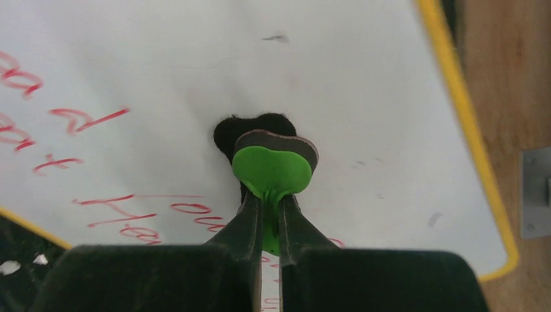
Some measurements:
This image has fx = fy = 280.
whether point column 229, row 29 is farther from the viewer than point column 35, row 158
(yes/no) No.
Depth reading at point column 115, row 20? 11.0 cm.
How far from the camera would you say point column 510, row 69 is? 28.6 cm.
